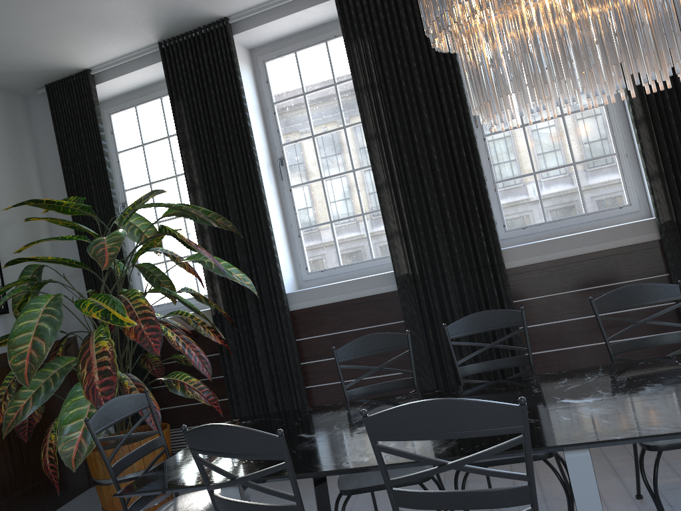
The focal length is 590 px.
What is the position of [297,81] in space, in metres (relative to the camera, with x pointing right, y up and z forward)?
(-0.34, 1.19, 4.69)

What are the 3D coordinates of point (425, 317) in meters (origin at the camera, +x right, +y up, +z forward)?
(0.57, -0.57, 3.92)

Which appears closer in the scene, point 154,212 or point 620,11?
point 620,11

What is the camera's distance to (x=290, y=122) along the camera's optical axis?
4.71 meters

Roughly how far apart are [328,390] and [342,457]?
2.33m

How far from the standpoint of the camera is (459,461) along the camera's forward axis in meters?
1.42

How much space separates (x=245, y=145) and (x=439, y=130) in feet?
4.69

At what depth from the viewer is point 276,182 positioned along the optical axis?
15.5 ft

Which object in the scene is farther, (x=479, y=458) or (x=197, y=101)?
(x=197, y=101)

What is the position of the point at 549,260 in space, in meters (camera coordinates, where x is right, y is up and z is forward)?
(1.34, -0.18, 3.77)

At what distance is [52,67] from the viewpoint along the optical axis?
460 cm

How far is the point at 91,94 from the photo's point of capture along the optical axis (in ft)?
15.5

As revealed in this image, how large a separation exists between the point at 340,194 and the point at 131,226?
5.33 ft

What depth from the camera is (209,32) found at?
14.5 feet

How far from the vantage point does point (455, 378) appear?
3.89 metres

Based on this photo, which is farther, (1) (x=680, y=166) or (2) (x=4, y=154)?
(2) (x=4, y=154)

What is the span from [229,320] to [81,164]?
6.08 feet

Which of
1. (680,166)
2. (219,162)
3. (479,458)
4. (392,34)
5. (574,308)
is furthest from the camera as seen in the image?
(219,162)

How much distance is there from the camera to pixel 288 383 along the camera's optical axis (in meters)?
4.26

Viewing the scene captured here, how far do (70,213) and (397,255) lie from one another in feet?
7.11

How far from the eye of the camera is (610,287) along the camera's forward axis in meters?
3.66

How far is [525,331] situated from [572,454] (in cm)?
119

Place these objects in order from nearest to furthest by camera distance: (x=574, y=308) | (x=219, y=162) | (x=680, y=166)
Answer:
(x=680, y=166) → (x=574, y=308) → (x=219, y=162)
